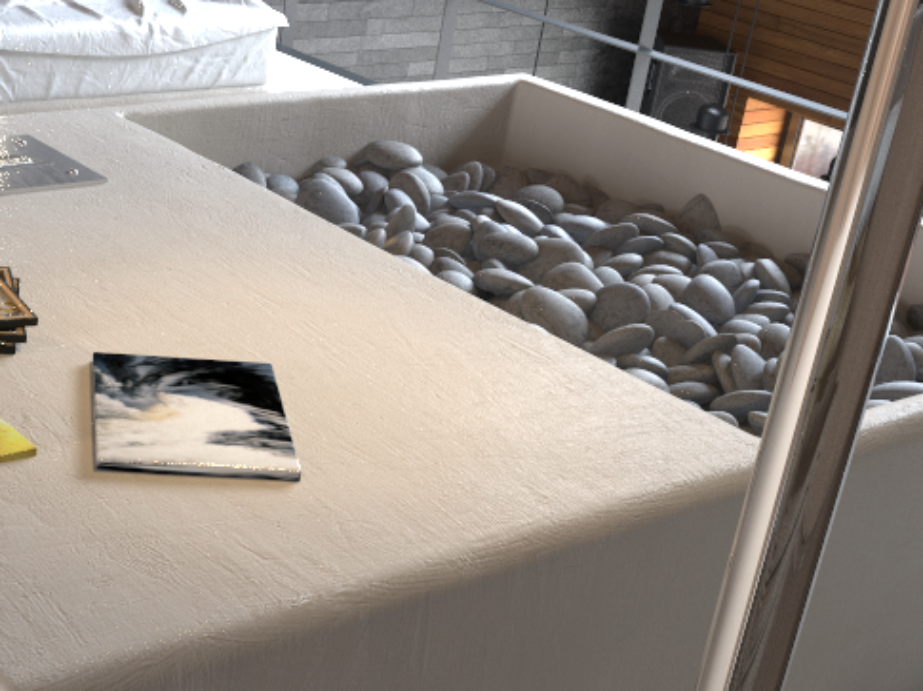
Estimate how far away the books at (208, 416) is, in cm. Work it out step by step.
Edge pixels: (91, 412), (288, 423)
Real size ≈ 26.8 cm
Apparent size = √((288 - 91)² + (423 - 412)²) = 197 px
Focal length ≈ 1690 px
Distance = focal length × real size / apparent size = 1690 × 26.8 / 197 = 229.9 cm
